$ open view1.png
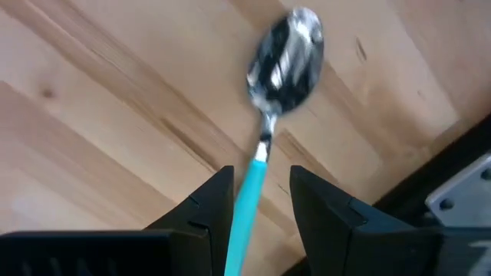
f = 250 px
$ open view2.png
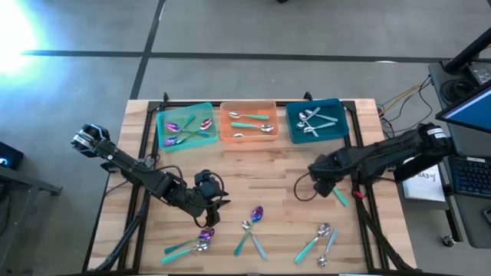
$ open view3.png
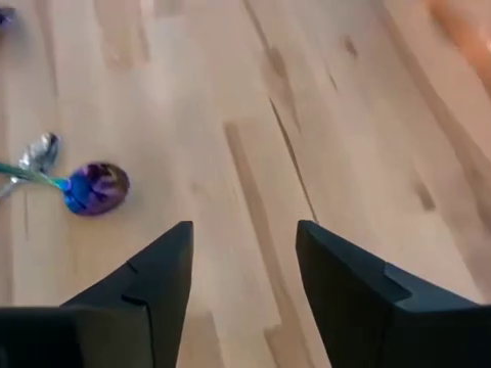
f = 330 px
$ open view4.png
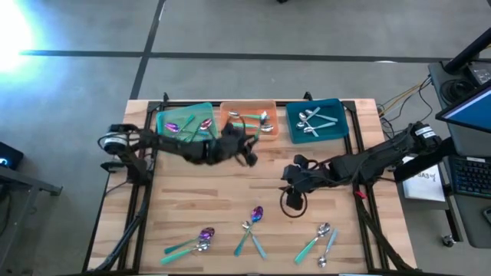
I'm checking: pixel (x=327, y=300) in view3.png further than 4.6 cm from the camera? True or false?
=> True.
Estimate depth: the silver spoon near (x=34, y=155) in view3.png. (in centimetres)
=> Approximately 26.1 cm.
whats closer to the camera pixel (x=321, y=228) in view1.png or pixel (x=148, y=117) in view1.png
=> Pixel (x=321, y=228) in view1.png.
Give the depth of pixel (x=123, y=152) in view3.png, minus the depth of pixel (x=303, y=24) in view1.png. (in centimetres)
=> 13.7 cm.
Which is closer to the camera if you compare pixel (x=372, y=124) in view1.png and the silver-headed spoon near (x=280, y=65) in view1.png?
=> The silver-headed spoon near (x=280, y=65) in view1.png.
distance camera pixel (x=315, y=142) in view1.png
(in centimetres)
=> Approximately 16.2 cm.
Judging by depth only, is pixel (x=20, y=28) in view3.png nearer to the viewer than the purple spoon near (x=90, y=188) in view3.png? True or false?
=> False.
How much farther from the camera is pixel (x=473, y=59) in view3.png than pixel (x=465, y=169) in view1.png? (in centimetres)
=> 13.0 cm.
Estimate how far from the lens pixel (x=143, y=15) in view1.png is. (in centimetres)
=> Approximately 12.6 cm.
